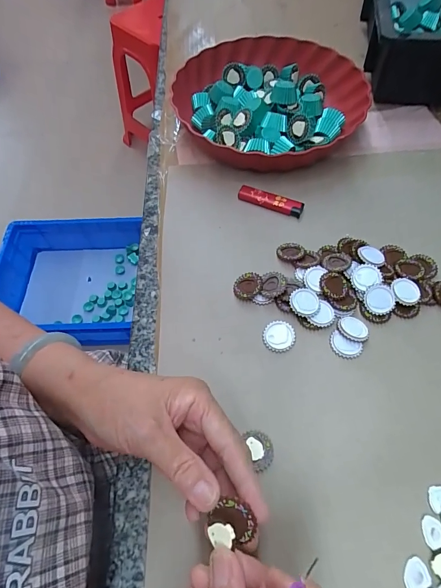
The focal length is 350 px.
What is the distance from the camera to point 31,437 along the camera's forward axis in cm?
21.2

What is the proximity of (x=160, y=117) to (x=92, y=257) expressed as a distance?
2.955ft

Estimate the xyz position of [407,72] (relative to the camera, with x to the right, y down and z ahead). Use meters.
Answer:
(0.252, -0.299, 0.457)

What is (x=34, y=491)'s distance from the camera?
0.635 ft

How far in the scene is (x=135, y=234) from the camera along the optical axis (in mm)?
1250

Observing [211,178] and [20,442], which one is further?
[211,178]

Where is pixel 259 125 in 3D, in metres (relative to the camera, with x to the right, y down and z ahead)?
(0.048, -0.208, 0.422)

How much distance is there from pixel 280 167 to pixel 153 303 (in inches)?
8.66

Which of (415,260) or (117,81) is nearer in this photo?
(415,260)

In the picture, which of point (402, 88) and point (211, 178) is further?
point (402, 88)

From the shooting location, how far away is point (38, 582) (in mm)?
183

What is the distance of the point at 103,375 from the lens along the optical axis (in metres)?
0.23

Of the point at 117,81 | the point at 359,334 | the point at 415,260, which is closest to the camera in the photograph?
the point at 359,334

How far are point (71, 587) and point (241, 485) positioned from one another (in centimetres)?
10.4

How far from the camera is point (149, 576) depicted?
25.0 cm

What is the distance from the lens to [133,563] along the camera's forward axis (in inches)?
9.95

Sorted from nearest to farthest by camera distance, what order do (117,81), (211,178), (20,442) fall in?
(20,442), (211,178), (117,81)

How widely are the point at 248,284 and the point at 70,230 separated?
1.10 m

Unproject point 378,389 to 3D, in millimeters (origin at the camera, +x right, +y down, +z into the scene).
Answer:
(134, 81, 292)

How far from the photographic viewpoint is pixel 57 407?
24.4 centimetres

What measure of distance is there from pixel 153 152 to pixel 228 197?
0.14m

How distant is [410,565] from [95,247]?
1.29m

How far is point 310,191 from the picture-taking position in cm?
41.6
